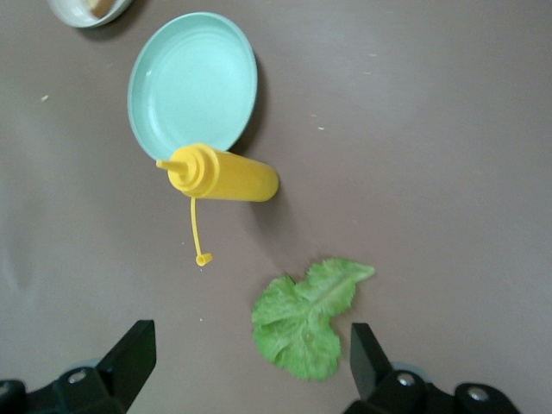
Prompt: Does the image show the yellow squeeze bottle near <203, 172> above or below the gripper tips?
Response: above

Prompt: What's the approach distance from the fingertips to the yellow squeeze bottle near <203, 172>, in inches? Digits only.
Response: 4.6

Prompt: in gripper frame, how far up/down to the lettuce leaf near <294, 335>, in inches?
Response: down: 4.5

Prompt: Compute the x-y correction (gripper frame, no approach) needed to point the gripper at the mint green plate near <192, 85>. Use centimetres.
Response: left: 10.1, up: 19.0

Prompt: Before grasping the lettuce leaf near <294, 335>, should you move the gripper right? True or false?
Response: true

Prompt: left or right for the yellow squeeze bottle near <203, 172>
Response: left

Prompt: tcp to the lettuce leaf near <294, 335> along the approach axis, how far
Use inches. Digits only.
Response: 8.4

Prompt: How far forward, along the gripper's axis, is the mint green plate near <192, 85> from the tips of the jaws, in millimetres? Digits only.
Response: 309

